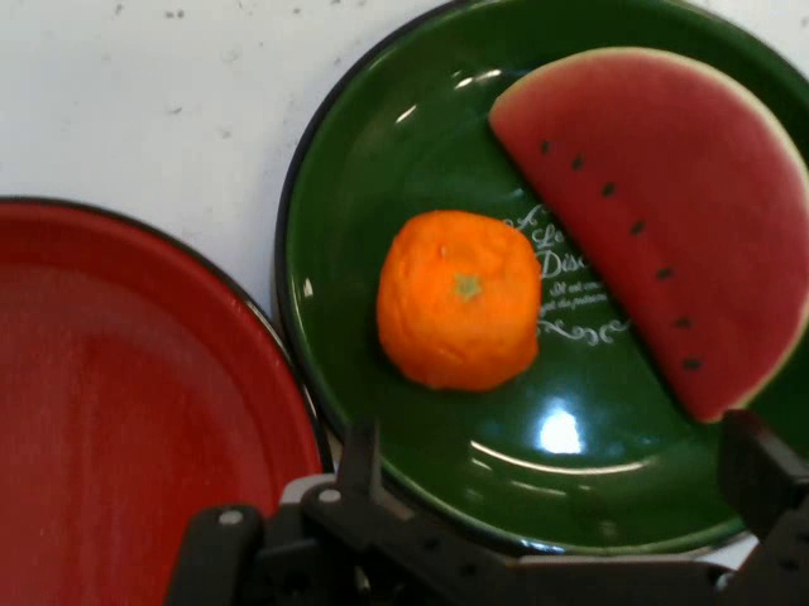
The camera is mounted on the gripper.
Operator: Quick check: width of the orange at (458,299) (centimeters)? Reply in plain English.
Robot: The true width of the orange at (458,299) is 5.6 cm.
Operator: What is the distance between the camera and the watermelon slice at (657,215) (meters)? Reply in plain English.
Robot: From the lens, the watermelon slice at (657,215) is about 0.285 m away.
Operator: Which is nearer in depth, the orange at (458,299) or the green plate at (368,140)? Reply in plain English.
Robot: Comparing the orange at (458,299) and the green plate at (368,140), the smaller distance from the camera belongs to the orange.
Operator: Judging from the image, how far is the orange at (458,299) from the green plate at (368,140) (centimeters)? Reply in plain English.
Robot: The Euclidean distance from the orange at (458,299) to the green plate at (368,140) measures 9.5 cm.
